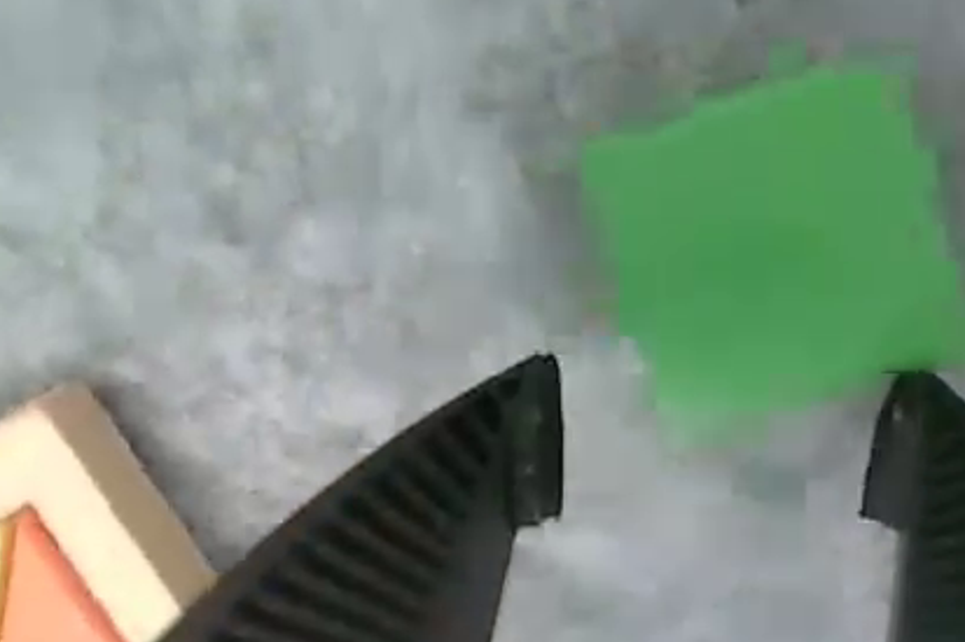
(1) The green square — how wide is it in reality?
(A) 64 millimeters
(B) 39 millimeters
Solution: (B) 39 millimeters
